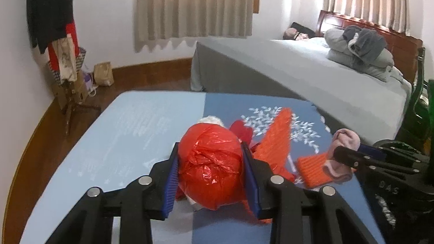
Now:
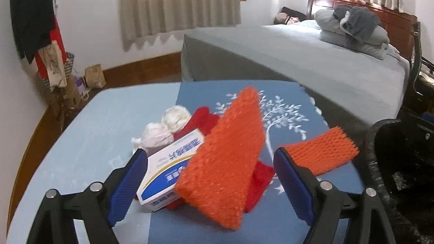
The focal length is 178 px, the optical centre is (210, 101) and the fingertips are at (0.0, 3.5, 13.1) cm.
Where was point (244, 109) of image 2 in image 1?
[281, 126]
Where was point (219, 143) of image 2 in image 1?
[266, 152]
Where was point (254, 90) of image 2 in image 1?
[290, 111]
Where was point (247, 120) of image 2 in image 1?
[282, 135]
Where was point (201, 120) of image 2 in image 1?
[240, 132]
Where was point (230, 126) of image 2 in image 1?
[273, 140]
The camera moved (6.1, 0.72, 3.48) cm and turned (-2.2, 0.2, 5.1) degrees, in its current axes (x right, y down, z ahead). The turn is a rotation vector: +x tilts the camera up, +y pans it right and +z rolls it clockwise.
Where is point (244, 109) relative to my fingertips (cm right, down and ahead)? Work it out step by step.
Match in image 1: (281, 126)
Lens distortion: too large to triangulate
Depth by eye ≈ 18.8 cm
Right of the camera = (x − centre x) × depth ÷ focal length = (244 − 210) × 18.8 ÷ 178 = 3.6 cm
Down from the camera = (y − centre y) × depth ÷ focal length = (109 − 101) × 18.8 ÷ 178 = 0.8 cm
Offset = (right, down, depth) − fingertips = (3.6, 0.8, 18.8) − (0.0, 3.5, 13.1) = (3.6, -2.7, 5.7) cm
Between the fingers? no
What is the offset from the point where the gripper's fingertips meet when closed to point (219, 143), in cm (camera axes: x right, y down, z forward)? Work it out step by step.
Match in image 1: (266, 152)
Lens distortion: too large to triangulate
Depth by eye ≈ 15.7 cm
Right of the camera = (x − centre x) × depth ÷ focal length = (219 − 210) × 15.7 ÷ 178 = 0.8 cm
Down from the camera = (y − centre y) × depth ÷ focal length = (143 − 101) × 15.7 ÷ 178 = 3.7 cm
Offset = (right, down, depth) − fingertips = (0.8, 3.7, 15.7) − (0.0, 3.5, 13.1) = (0.8, 0.2, 2.6) cm
Between the fingers? no
